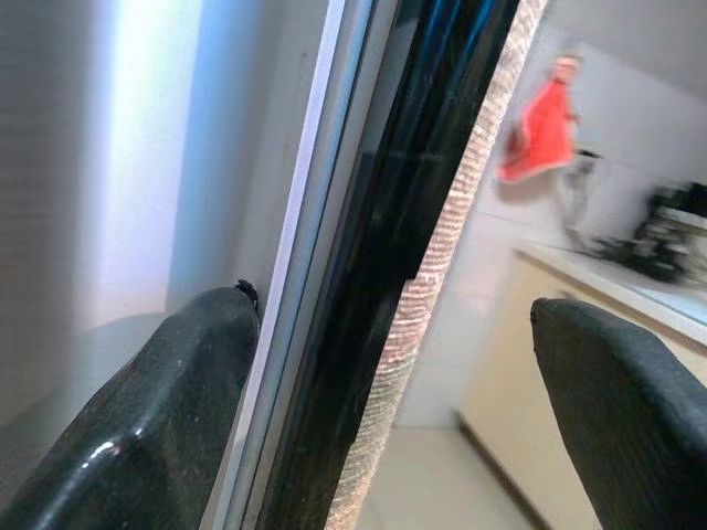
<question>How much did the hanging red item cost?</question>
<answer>The photo can't show what it cost.</answer>
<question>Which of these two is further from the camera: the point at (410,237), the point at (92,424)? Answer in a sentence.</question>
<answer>The point at (410,237) is deeper.</answer>
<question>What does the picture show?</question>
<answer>Two black gripper fingers are on either side of the edge of a shiny metallic door or panel, with a blurry room, a counter and a hanging red cloth item behind.</answer>
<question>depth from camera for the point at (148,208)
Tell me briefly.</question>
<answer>About 11.2 cm from the camera.</answer>
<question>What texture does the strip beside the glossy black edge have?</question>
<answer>Ribbed and woven-looking</answer>
